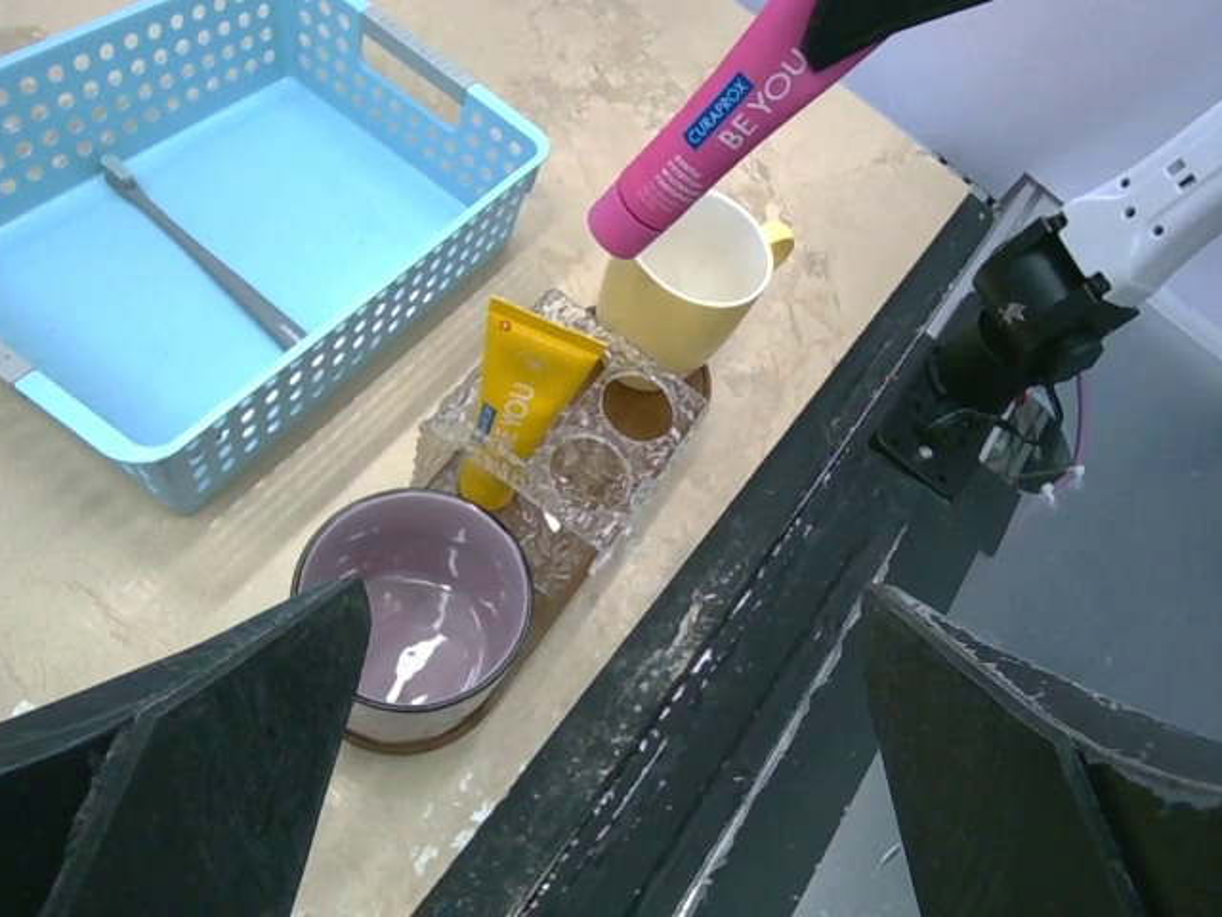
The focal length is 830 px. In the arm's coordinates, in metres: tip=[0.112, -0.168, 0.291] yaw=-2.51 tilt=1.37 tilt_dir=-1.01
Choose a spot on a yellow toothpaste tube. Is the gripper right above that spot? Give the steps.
Yellow toothpaste tube: at (543, 358)
Going straight down, the gripper lands at: (450, 801)
Offset right in the image ≈ 0.003 m
Offset up in the image ≈ 0.141 m
Image right, in the arm's axes = (cos(yaw), sin(yaw)) = (cos(-2.51), sin(-2.51)) = (-0.807, -0.590)
Image up, in the arm's axes = (-sin(yaw), cos(yaw)) = (0.590, -0.807)
Move = offset right * image right + offset up * image up = 0.003 * (-0.807, -0.590) + 0.141 * (0.590, -0.807) = (0.081, -0.116) m
Goal = tip + move = (0.112, -0.168) + (0.081, -0.116) = (0.193, -0.284) m
Distance to move = sqrt(0.081^2 + (-0.116)^2) = 0.141 m
Lined up (within 0.02 m)? 0.141 >= 0.02, so no
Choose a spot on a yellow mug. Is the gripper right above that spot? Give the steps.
Yellow mug: at (684, 314)
Going straight down, the gripper lands at: (450, 801)
Offset right in the image ≈ 0.079 m
Offset up in the image ≈ 0.218 m
Image right, in the arm's axes = (cos(yaw), sin(yaw)) = (cos(-2.51), sin(-2.51)) = (-0.807, -0.590)
Image up, in the arm's axes = (-sin(yaw), cos(yaw)) = (0.590, -0.807)
Move = offset right * image right + offset up * image up = 0.079 * (-0.807, -0.590) + 0.218 * (0.590, -0.807) = (0.065, -0.223) m
Goal = tip + move = (0.112, -0.168) + (0.065, -0.223) = (0.177, -0.391) m
Distance to move = sqrt(0.065^2 + (-0.223)^2) = 0.232 m
Lined up (within 0.02 m)? 0.232 >= 0.02, so no
